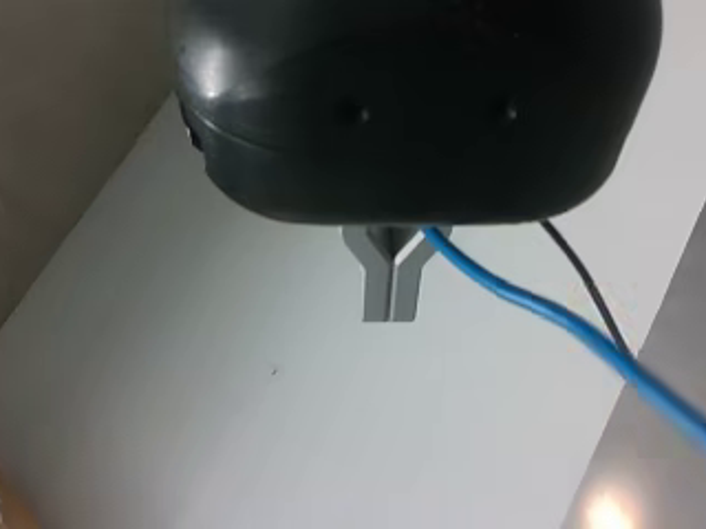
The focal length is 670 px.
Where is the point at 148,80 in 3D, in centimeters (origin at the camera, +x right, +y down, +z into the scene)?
(-69.2, -62.4, 228.5)

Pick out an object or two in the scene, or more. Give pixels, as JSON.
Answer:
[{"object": "thin black wire", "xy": [585, 276]}]

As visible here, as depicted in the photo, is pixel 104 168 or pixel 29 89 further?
pixel 104 168

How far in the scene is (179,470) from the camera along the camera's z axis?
1.322 metres

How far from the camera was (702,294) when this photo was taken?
28.8 centimetres

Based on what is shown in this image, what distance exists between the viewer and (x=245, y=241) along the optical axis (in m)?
1.639

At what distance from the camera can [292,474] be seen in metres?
1.165

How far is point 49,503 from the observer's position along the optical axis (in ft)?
4.800

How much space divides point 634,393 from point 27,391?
1.802 metres

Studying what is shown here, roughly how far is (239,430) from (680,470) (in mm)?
1122

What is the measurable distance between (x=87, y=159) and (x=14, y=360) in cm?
68.4

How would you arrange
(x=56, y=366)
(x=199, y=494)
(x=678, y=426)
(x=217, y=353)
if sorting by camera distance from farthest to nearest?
(x=56, y=366)
(x=217, y=353)
(x=199, y=494)
(x=678, y=426)

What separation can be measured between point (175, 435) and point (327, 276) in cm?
46.0

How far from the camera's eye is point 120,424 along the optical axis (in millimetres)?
1497

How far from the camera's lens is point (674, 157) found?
3.396ft

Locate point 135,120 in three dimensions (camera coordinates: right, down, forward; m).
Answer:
(-0.736, -0.489, 2.275)

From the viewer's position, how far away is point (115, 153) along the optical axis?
224.0 centimetres

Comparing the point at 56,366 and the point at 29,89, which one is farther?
the point at 29,89
